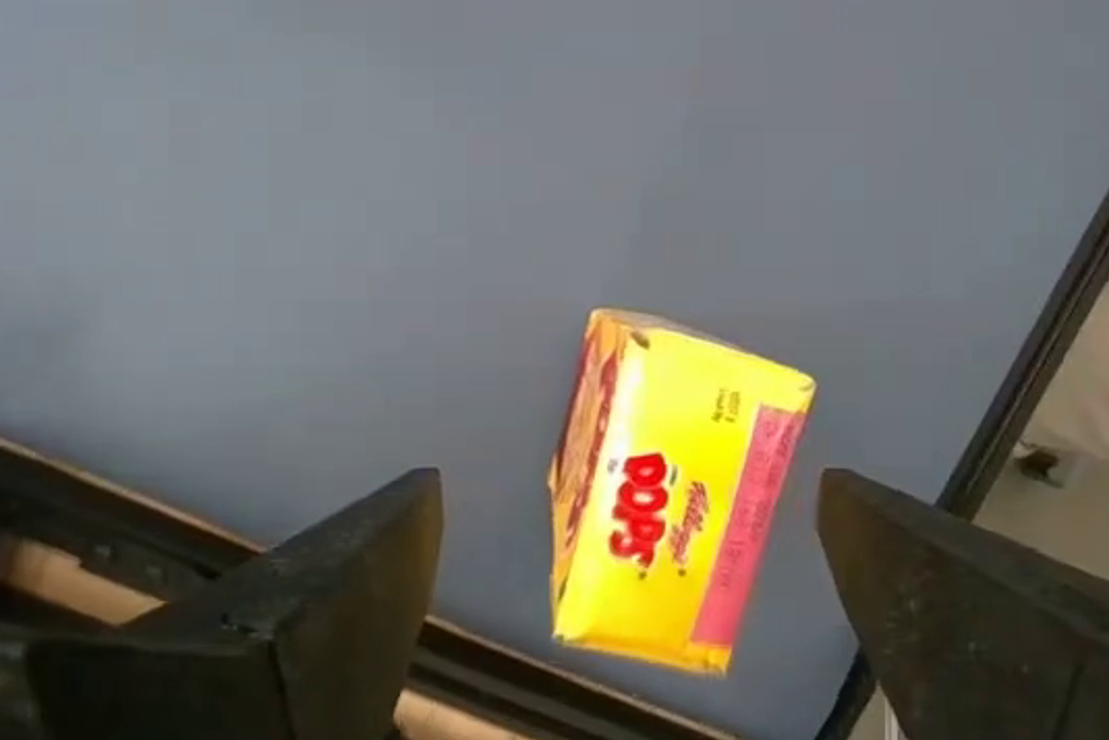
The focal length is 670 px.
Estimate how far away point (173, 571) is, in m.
0.251
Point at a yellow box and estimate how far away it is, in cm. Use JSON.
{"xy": [670, 498], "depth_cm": 13.9}
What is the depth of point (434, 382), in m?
0.260
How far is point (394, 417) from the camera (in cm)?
26.1
